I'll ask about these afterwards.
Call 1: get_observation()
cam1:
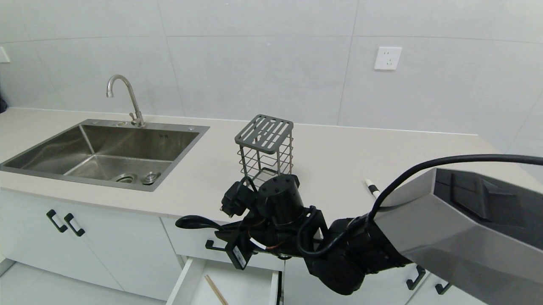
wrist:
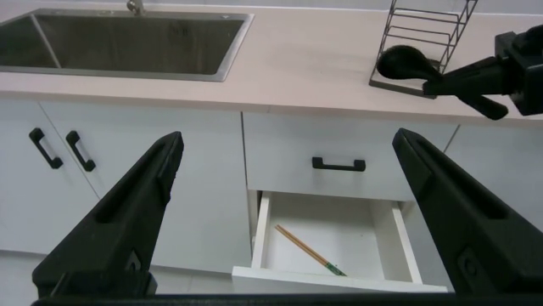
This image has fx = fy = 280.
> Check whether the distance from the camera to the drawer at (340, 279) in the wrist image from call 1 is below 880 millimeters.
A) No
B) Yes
B
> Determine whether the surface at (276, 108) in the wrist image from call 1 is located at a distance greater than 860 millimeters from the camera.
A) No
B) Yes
A
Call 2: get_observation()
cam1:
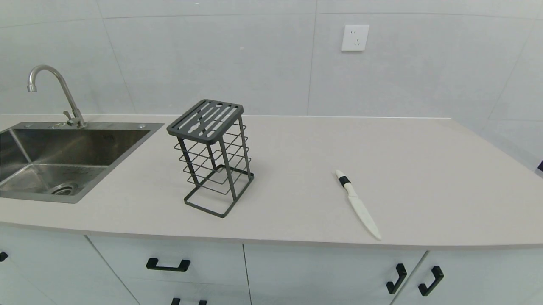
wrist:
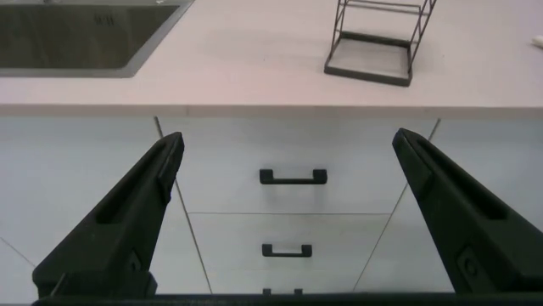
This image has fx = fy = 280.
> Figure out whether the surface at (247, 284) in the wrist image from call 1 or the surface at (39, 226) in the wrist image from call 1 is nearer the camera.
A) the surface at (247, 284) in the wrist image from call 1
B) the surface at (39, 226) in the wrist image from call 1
A
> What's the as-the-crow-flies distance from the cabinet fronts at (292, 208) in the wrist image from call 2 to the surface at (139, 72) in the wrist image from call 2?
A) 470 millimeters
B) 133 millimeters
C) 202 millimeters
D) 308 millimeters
D
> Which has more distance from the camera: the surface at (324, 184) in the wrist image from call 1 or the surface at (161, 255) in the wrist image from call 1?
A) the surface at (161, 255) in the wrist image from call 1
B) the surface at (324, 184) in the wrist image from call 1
A
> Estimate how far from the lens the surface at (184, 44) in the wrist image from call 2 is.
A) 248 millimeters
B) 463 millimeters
B
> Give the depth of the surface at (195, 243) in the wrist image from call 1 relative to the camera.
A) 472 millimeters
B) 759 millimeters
B
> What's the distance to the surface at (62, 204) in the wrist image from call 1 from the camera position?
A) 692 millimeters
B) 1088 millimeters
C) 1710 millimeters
A
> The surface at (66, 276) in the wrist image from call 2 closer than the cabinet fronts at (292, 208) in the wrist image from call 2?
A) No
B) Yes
B
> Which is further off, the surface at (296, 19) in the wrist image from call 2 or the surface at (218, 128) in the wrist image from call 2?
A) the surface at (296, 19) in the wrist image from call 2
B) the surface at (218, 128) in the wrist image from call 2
A
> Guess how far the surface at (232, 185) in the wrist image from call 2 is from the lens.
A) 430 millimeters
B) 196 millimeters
A
